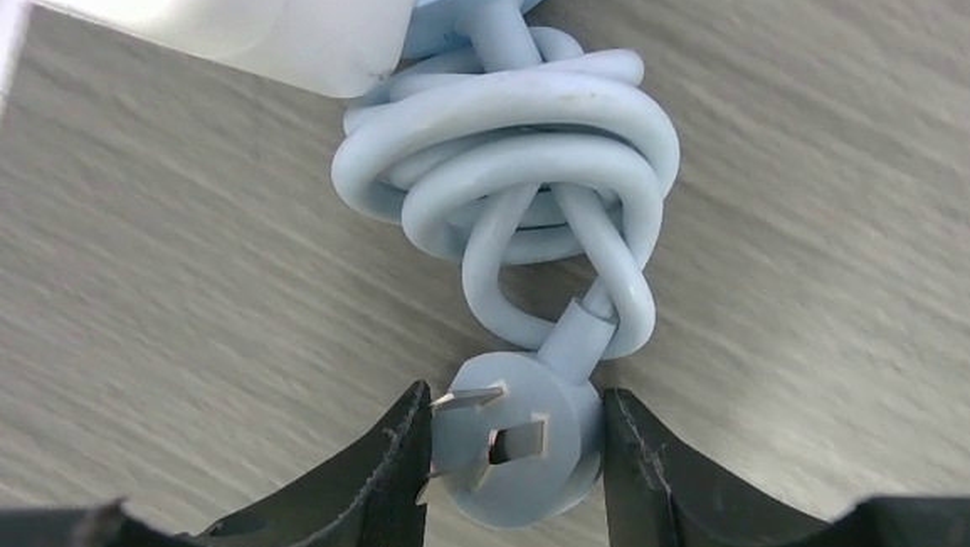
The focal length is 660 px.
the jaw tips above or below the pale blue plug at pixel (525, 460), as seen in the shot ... Above.
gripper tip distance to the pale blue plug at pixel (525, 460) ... 2.2 cm.
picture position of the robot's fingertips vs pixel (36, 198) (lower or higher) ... Lower.
